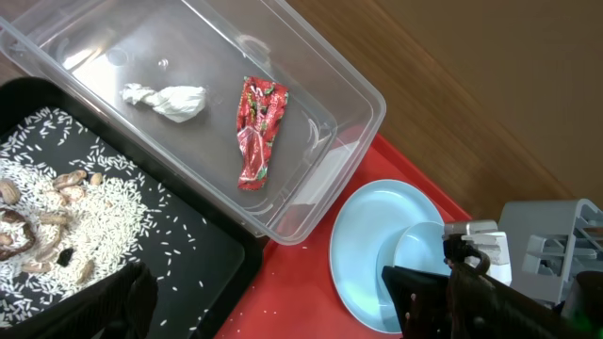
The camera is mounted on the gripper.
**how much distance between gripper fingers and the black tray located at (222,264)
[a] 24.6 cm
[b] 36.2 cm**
[a]

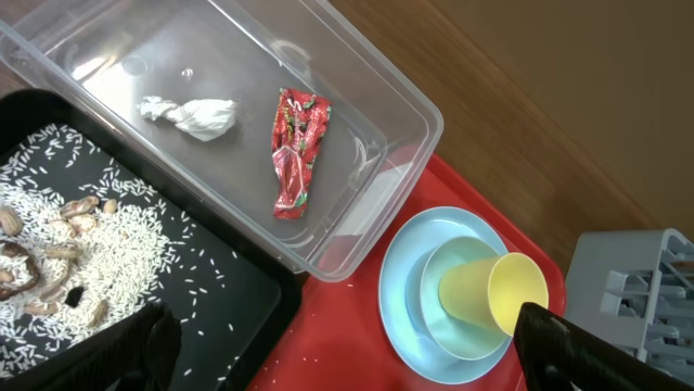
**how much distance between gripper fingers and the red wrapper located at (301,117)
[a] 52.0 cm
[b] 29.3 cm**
[b]

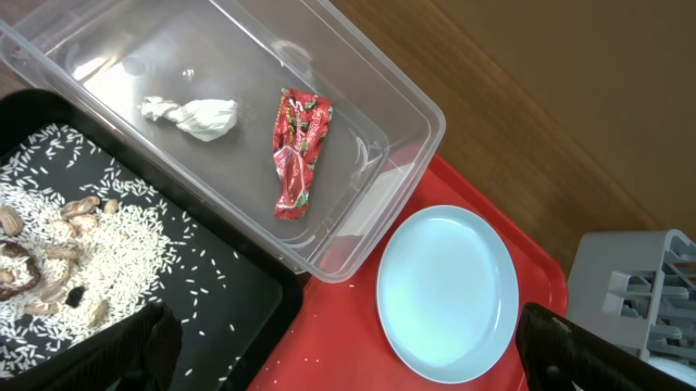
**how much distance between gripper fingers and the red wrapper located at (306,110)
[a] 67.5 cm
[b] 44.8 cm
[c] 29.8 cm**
[c]

